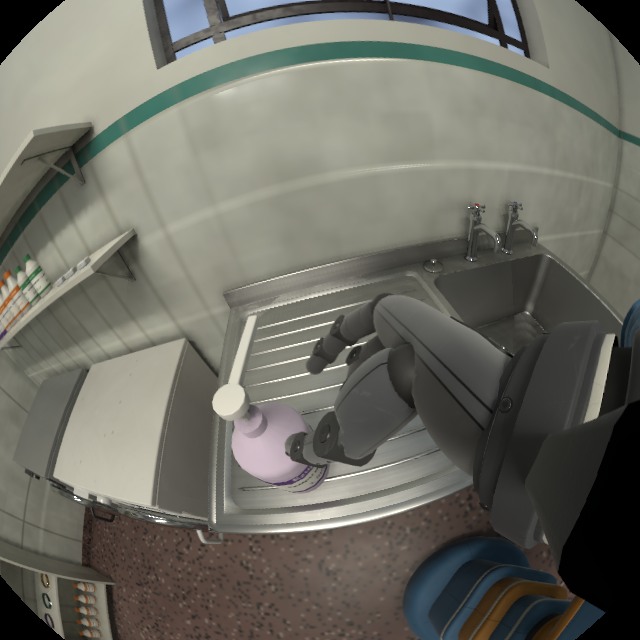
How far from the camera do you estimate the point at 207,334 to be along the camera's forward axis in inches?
31.58

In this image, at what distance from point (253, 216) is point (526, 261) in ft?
3.02

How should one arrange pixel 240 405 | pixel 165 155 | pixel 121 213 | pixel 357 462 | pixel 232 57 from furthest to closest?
1. pixel 121 213
2. pixel 165 155
3. pixel 232 57
4. pixel 240 405
5. pixel 357 462

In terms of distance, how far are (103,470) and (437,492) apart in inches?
32.15

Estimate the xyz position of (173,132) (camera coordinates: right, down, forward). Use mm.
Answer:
(-341, -436, 384)

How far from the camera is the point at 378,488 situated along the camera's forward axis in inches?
12.35

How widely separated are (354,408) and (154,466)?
621 mm

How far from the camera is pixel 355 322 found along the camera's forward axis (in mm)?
152

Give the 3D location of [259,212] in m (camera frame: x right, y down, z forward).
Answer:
(-0.152, -0.270, 0.567)

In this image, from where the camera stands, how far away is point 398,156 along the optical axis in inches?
19.98

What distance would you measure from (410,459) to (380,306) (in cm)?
33.5

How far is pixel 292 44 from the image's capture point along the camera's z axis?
0.29 m

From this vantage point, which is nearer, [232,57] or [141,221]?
[232,57]

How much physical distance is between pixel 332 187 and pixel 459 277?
1.498ft

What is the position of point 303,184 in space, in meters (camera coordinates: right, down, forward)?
(-0.040, -0.329, 0.536)

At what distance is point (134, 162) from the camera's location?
1.313 ft

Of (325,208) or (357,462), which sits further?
(325,208)

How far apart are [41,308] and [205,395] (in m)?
0.63

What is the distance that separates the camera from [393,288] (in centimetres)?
65.5

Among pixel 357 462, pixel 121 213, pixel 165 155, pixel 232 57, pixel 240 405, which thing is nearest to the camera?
pixel 357 462

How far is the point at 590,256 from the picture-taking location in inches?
31.88

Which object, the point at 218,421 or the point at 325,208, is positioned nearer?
the point at 218,421

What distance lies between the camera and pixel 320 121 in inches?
17.14
